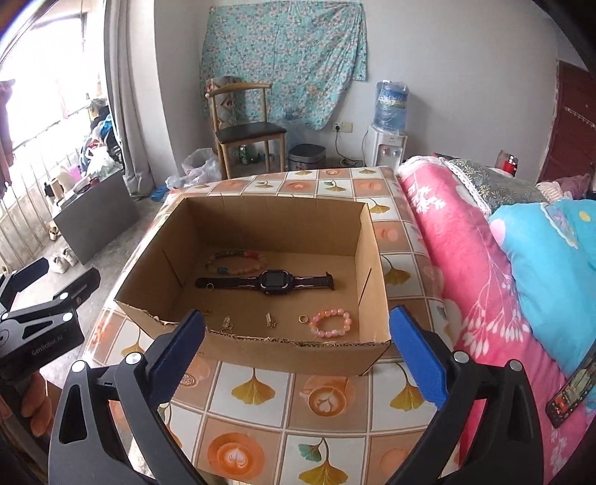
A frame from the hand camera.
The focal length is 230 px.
Is the distance from the camera to the open cardboard box at 298,351 greater than the distance to the black watch at 274,280? Answer yes or no.
Answer:
no
Is the distance from the camera to the pink quilt at 466,280 greater than the distance to the spot at pixel 224,92? Answer yes or no.
Answer:
no
Is the distance from the camera to the spot at pixel 182,105 greater than the distance to the spot at pixel 354,353? Answer yes or no.
Answer:
yes
Is the distance from the camera to the spot at pixel 259,365 greater than the distance to the spot at pixel 469,139? Answer yes or no.
Answer:
no
Is the distance from the camera to the spot at pixel 251,155 greater than the distance to the spot at pixel 177,364? Answer yes or no.
Answer:
yes
Let me check the distance from the black watch at 274,280 to the spot at pixel 182,105.
Answer:
approx. 1698 mm
In the actual world, the spot at pixel 177,364 is how far from the pink quilt at 466,280?
Answer:
approx. 429 mm
